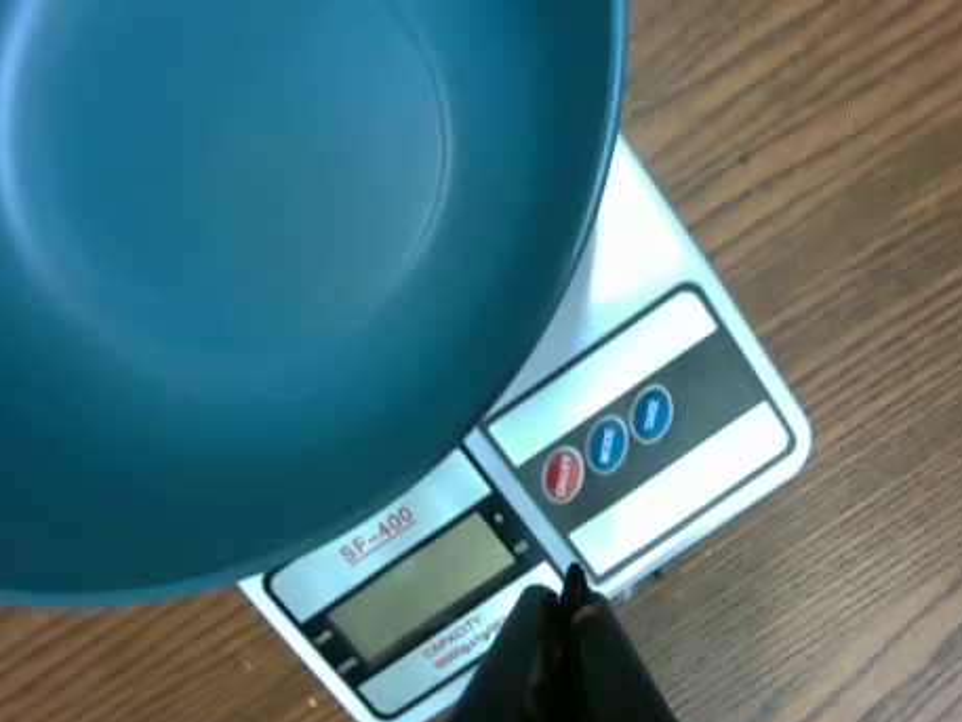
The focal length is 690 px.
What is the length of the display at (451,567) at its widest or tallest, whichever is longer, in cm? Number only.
5.0
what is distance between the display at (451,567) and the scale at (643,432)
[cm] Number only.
6.4
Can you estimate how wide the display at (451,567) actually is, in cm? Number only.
1.8
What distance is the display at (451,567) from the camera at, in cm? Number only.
18.7
